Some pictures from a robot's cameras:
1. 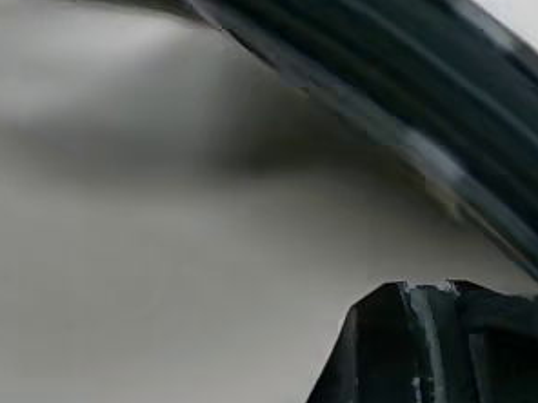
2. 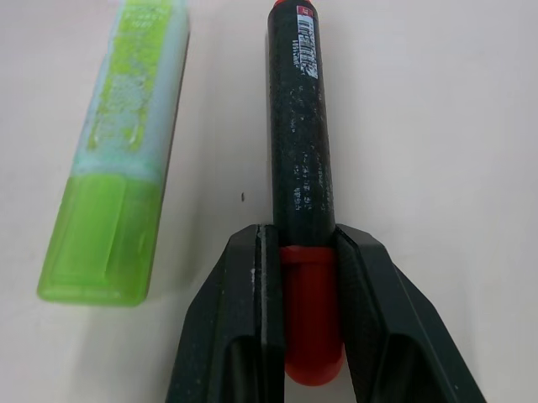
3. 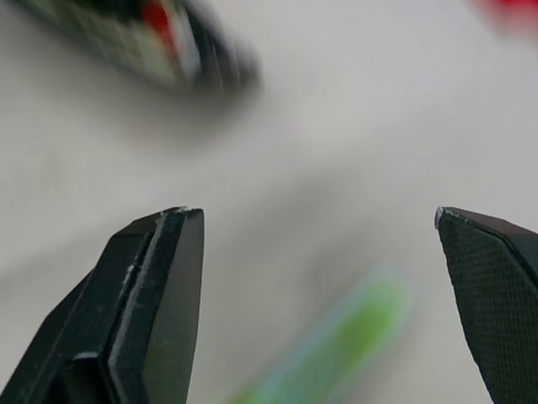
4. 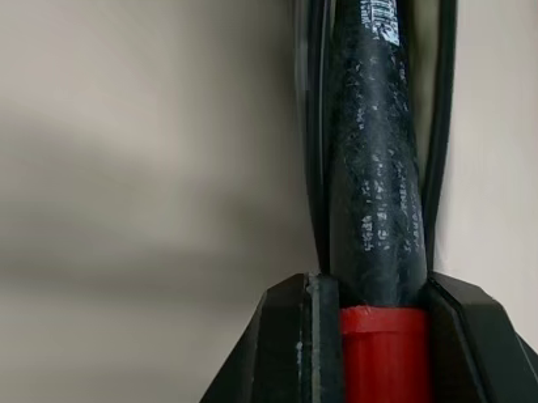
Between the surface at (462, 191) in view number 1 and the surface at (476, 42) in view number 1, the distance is 1.9 centimetres.
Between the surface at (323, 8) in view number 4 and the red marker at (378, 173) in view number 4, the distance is 4.1 centimetres.
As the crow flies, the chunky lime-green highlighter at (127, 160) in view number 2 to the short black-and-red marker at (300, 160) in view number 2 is 4.9 centimetres.
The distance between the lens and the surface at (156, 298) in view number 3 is 6.5 centimetres.
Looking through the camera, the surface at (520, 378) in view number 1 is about 6.3 centimetres away.
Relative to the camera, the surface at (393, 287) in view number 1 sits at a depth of 7.8 centimetres.
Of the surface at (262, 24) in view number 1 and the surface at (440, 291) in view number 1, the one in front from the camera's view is the surface at (440, 291) in view number 1.
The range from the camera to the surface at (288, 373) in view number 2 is 7.9 centimetres.
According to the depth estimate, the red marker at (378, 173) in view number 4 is 9.6 centimetres from the camera.
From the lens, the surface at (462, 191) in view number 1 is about 8.6 centimetres away.
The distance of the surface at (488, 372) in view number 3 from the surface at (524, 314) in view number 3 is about 1.8 centimetres.
